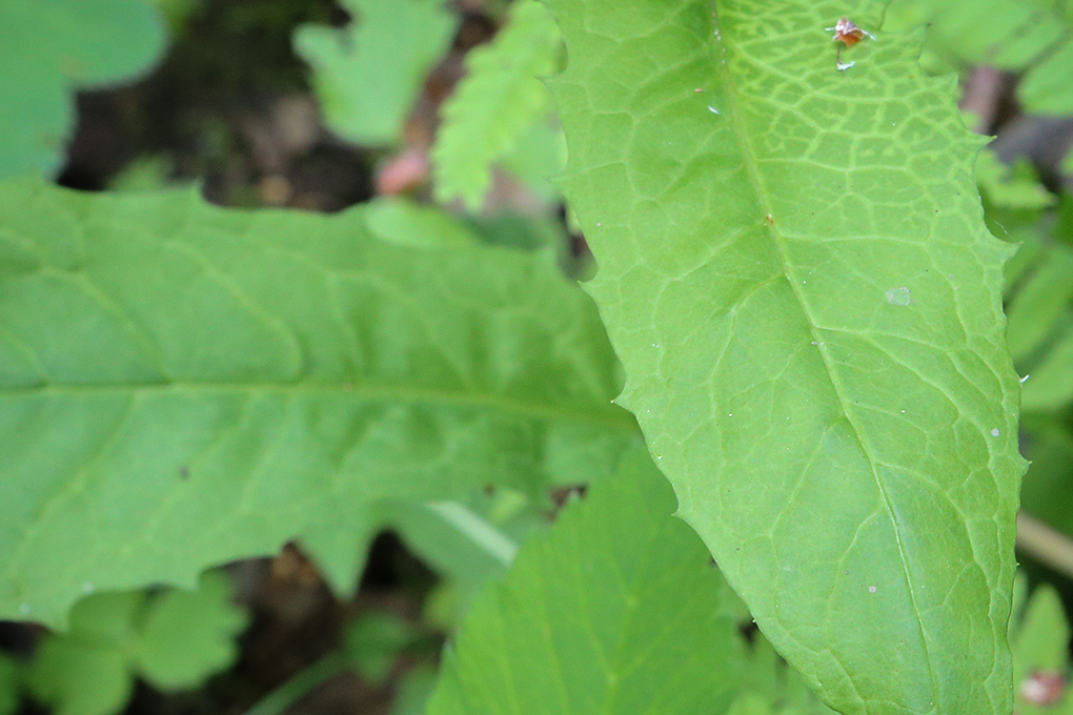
**Question:** Distance from camera: which is greater, the fern frond seen at <498, 103> or the leaf midrib seen at <823, 355>?
a) the fern frond
b) the leaf midrib
**Answer:** a)

**Question:** Let me check the distance from the serrated green leaflet seen at <808, 322> to point <352, 254>.
a) 72 mm
b) 115 mm
**Answer:** a)

**Question:** What is the range offset of point <352, 254> behind point <629, 146>?
a) 49 mm
b) 79 mm
**Answer:** a)

**Question:** Distance from camera to the serrated green leaflet seen at <808, 322>: does it exceed 50 mm?
a) No
b) Yes
**Answer:** b)

